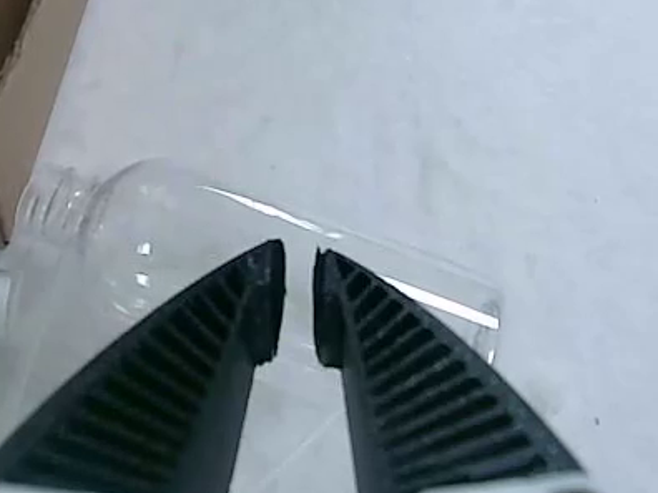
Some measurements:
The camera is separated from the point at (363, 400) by 4.0 inches.
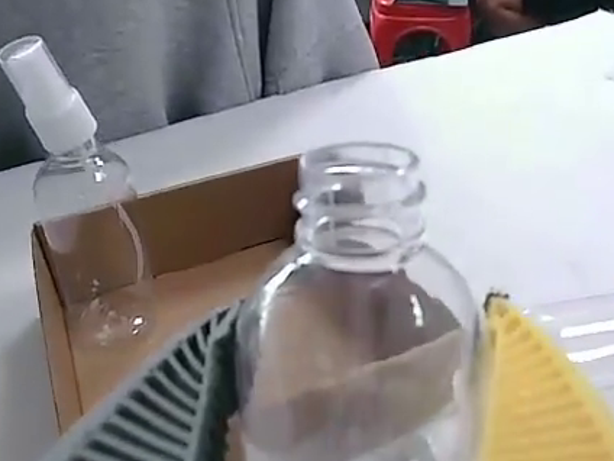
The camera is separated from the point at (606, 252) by 13.8 inches.
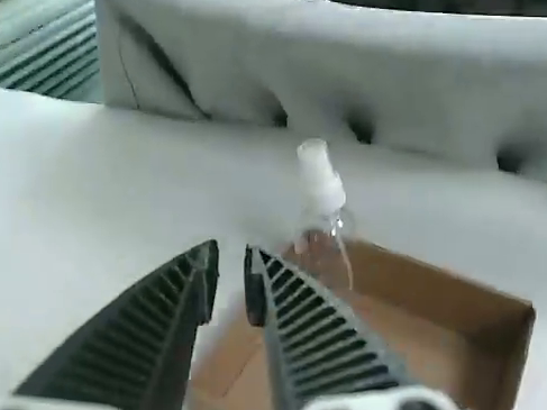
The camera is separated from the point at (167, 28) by 18.2 inches.
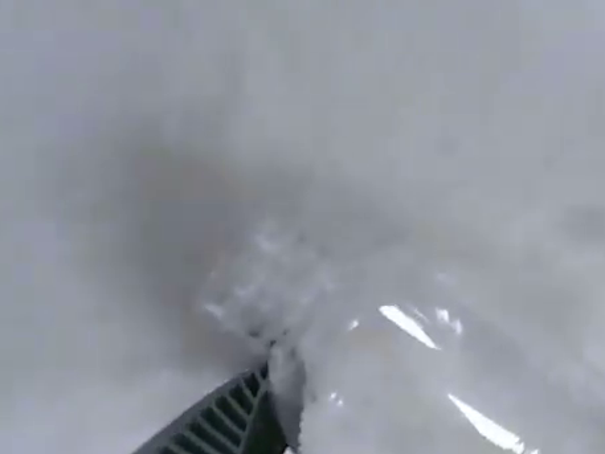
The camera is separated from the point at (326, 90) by 4.1 inches.
